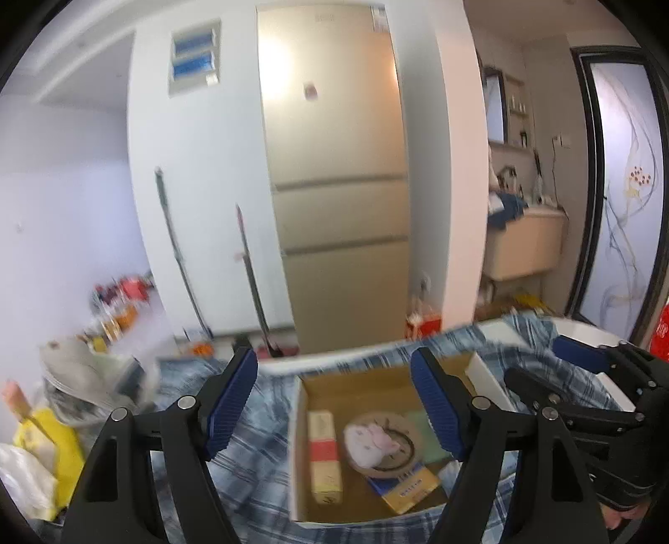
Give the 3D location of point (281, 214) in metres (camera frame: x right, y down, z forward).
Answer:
(-0.194, -0.214, 0.924)

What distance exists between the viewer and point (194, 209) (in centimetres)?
131.7

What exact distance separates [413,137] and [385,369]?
1392mm

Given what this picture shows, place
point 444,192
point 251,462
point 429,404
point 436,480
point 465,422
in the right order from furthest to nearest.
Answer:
1. point 444,192
2. point 251,462
3. point 436,480
4. point 429,404
5. point 465,422

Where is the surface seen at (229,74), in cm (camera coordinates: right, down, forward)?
(-59.5, -113.4, 105.1)

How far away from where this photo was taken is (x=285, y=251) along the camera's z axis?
97.9 centimetres

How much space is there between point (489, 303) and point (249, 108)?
7.056ft

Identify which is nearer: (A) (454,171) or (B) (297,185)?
(B) (297,185)

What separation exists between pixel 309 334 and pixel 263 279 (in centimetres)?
57.3

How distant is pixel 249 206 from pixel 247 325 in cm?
78.8

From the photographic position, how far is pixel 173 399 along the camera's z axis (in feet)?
0.846

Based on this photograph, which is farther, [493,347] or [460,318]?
[460,318]

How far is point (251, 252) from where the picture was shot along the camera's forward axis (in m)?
1.474

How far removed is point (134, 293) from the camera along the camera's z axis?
2101mm

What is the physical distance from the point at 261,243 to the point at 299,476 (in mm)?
1385

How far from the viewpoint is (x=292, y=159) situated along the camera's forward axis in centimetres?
85.4

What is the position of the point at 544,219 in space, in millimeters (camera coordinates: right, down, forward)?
(1289, -341, 1168)

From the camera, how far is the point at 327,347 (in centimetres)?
117.9

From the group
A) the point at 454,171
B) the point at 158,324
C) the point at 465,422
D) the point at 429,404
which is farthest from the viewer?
the point at 158,324

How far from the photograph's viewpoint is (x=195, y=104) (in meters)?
1.084

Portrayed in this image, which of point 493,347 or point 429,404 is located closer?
point 429,404

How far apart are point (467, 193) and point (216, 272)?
1472mm

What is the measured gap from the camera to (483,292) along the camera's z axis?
1.782m
